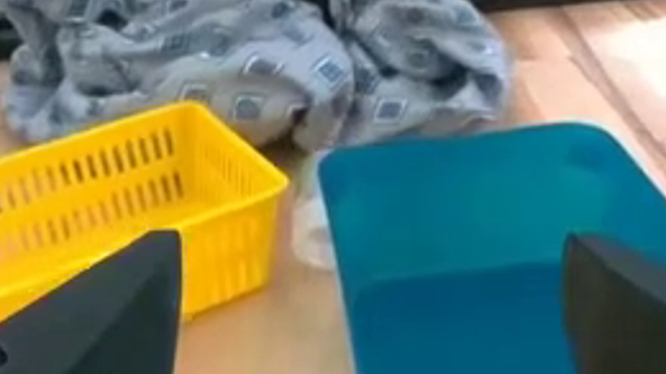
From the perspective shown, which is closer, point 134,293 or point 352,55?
point 134,293

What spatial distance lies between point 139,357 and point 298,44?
424 mm

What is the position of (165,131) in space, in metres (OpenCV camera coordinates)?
(-0.088, -0.029, 0.433)

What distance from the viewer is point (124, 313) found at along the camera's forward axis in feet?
0.263

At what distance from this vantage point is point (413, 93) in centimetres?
48.9

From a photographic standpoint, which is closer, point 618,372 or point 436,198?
point 618,372

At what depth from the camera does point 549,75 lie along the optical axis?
0.567 m

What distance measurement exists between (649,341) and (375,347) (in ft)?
0.891

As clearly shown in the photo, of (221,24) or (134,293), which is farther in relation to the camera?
(221,24)

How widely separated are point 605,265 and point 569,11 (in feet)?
2.000

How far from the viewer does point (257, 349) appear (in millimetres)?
360

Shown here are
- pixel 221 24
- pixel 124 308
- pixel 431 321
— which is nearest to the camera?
pixel 124 308

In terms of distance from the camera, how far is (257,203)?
35.9 centimetres

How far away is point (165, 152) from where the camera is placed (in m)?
0.434

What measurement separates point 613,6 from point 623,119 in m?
0.198

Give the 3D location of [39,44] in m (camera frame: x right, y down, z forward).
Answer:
(-0.180, -0.087, 0.500)

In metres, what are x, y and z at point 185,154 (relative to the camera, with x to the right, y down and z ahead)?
(-0.079, -0.018, 0.441)

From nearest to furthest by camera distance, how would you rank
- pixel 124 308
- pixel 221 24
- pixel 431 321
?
1. pixel 124 308
2. pixel 431 321
3. pixel 221 24

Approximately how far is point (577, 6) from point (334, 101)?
0.302 meters

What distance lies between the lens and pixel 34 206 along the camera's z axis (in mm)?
398

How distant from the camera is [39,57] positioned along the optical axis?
49.9 cm

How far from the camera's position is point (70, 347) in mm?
72

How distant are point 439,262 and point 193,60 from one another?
0.190 meters
